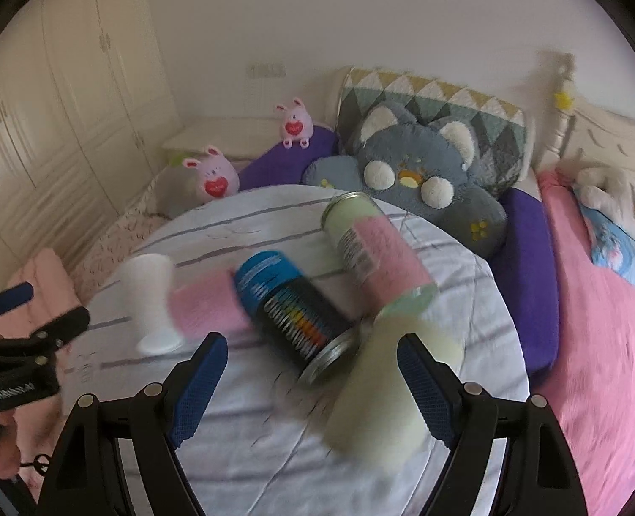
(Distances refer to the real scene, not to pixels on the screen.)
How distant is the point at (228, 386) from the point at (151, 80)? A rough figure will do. About 2.04 m
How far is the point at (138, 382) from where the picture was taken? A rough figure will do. About 0.20 m
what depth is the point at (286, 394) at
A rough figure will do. About 0.20 m
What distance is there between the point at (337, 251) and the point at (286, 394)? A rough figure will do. About 0.14 m
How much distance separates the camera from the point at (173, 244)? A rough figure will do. About 0.33 m
